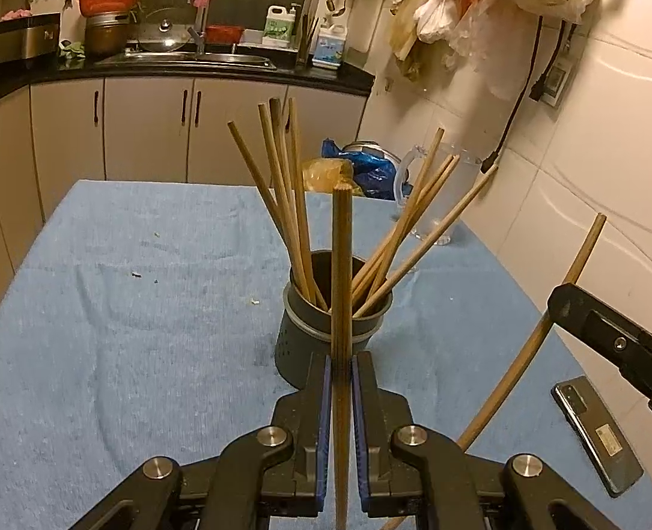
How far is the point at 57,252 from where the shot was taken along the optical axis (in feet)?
1.20

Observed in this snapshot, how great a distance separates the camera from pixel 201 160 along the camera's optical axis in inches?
55.53

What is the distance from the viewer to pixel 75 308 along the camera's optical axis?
0.31 meters

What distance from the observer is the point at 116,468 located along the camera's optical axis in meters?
0.21

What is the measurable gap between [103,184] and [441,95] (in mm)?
887

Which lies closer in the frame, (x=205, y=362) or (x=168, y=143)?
(x=205, y=362)

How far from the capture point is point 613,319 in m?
0.11

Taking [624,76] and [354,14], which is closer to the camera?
[624,76]

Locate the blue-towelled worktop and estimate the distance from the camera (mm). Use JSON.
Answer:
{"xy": [104, 317], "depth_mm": 316}

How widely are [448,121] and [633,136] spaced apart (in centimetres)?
55.5

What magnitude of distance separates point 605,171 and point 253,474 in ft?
2.21

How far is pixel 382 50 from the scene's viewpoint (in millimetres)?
1279

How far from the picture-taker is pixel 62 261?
14.05 inches

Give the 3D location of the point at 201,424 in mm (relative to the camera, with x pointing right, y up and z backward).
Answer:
(-99, -125, -261)

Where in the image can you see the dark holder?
(326, 341)

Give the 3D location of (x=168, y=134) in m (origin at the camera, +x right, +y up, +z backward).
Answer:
(-0.625, 0.514, -1.306)

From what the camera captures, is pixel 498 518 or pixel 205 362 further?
pixel 205 362

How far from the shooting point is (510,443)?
29.7cm

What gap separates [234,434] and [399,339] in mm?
205
